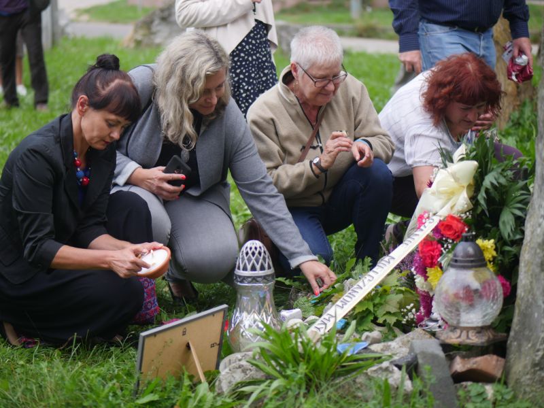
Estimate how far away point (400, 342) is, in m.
2.906
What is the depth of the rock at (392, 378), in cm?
263.9
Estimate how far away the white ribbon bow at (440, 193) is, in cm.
302.0
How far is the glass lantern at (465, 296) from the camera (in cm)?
266.2
